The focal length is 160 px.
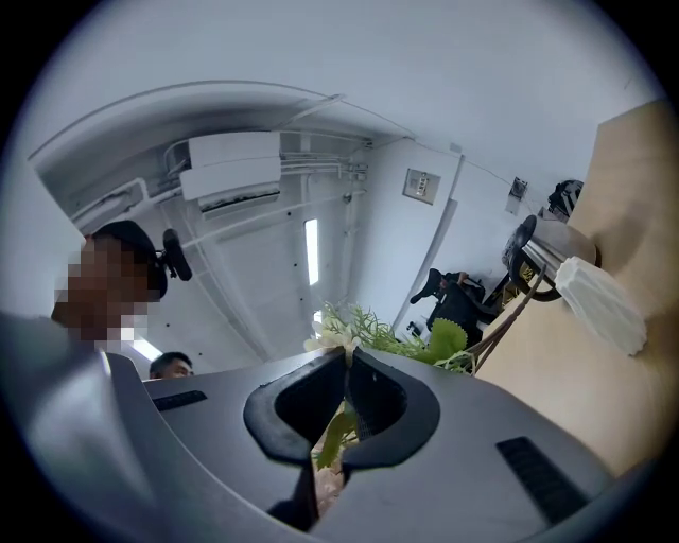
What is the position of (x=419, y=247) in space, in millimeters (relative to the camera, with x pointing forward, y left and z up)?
(2700, -1312, 444)

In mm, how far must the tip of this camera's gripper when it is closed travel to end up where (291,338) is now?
4726

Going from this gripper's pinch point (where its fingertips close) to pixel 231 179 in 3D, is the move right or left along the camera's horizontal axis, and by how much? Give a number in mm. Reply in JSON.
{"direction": "left", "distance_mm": 1052}

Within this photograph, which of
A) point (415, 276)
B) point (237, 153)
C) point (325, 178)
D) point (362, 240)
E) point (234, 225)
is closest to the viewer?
point (237, 153)

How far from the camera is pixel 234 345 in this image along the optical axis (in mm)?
2753

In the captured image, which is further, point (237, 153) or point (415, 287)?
point (415, 287)

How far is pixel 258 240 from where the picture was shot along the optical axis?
226.5 centimetres

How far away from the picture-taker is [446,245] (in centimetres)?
241.4

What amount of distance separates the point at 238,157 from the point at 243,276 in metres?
1.801

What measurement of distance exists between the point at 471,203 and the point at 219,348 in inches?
194.96

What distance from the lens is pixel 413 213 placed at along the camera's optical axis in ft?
8.205

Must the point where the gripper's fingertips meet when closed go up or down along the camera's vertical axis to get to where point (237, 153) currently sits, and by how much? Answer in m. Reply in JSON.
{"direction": "up", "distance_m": 1.124}

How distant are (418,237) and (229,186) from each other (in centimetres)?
275.5

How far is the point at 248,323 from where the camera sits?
112.07 inches

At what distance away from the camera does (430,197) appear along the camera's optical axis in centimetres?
219.6

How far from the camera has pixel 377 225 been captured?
3.081m

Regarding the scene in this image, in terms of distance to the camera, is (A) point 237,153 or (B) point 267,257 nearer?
(A) point 237,153

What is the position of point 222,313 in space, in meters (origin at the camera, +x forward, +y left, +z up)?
(2.263, 2.082, -0.689)

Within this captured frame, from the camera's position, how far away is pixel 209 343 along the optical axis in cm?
225.4

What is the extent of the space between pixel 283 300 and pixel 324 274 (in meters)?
1.098

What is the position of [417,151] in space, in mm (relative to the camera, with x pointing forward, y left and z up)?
(1944, -1066, 1818)

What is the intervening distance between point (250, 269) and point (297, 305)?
1.625 m

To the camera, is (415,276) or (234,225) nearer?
(234,225)

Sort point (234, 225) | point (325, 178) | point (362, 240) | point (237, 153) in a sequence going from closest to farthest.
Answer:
point (237, 153) < point (234, 225) < point (325, 178) < point (362, 240)

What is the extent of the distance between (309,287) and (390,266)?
6.188 feet

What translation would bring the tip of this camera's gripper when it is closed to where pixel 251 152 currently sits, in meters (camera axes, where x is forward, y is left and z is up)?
(1.055, 0.871, 1.177)

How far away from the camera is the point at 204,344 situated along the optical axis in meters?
2.169
